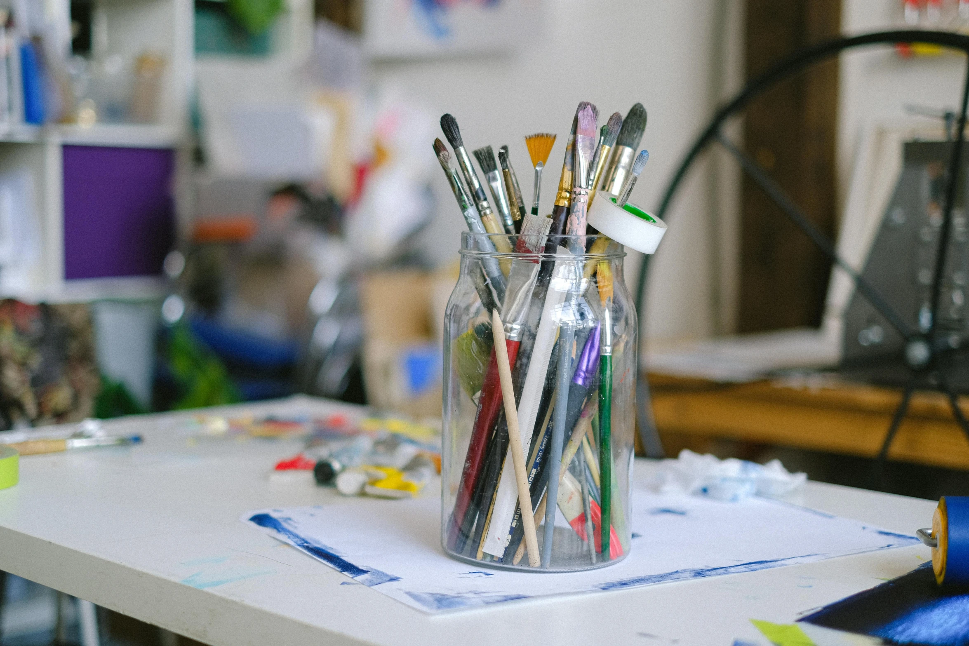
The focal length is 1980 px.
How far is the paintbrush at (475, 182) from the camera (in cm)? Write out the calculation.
Edge pixels: (443, 114), (505, 251)
Actual span across the line of sight ≈ 9.6 cm
Span in the image = √((505 − 443)² + (251 − 114)²) = 150 px
Distance = focal length × actual span ÷ span in the image = 1980 × 9.6 ÷ 150 = 126.7 cm
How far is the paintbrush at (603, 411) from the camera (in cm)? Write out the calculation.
Edge pixels: (605, 260), (603, 562)
Actual span across the line of sight ≈ 19.1 cm
Span in the image = √((605 − 603)² + (562 − 260)²) = 302 px
Distance = focal length × actual span ÷ span in the image = 1980 × 19.1 ÷ 302 = 125.2 cm
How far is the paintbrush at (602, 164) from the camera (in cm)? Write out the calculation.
Edge pixels: (621, 114), (588, 207)
Actual span across the line of sight ≈ 6.2 cm
Span in the image = √((621 − 588)² + (207 − 114)²) = 99 px
Distance = focal length × actual span ÷ span in the image = 1980 × 6.2 ÷ 99 = 124.0 cm
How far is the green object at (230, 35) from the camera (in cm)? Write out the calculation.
Edge pixels: (194, 32), (269, 32)
Actual span across the line of sight ≈ 17.0 cm
Span in the image = 269 − 194 = 75 px
Distance = focal length × actual span ÷ span in the image = 1980 × 17.0 ÷ 75 = 448.8 cm
